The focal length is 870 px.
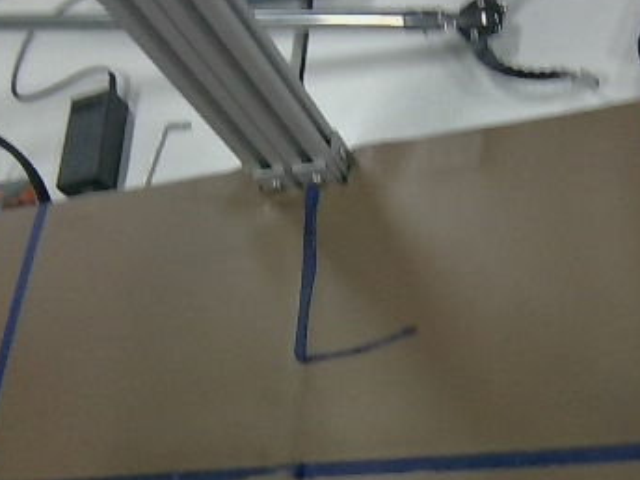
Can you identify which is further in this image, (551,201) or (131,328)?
(131,328)

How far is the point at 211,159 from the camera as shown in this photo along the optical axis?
0.789 meters

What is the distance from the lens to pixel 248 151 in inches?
23.31

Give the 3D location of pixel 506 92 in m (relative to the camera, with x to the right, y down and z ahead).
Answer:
(0.148, -0.118, 0.688)

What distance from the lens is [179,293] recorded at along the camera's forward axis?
62.6 centimetres

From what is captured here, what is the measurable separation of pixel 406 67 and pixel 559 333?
0.330 metres

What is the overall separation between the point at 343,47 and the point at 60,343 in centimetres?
35.1

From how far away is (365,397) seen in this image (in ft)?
1.722

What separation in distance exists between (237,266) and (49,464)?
184mm

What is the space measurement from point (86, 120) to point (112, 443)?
1.186 ft

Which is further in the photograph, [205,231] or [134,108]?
[134,108]

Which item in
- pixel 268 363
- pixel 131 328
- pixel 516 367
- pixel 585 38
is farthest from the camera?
pixel 585 38

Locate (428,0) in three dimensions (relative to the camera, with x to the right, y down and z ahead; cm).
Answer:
(9.6, -20.9, 77.4)

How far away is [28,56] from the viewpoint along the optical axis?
97.6 centimetres

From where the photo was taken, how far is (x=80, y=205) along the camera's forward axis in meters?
0.712

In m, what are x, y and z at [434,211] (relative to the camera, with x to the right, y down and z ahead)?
(0.075, -0.019, 0.569)

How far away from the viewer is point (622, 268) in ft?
1.621

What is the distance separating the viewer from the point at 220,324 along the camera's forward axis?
0.598m

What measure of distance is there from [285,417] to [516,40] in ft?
1.216

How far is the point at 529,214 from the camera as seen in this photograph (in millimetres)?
538

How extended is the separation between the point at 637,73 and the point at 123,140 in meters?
0.464

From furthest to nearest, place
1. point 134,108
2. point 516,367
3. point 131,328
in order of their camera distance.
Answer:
1. point 134,108
2. point 131,328
3. point 516,367

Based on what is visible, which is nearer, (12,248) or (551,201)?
(551,201)
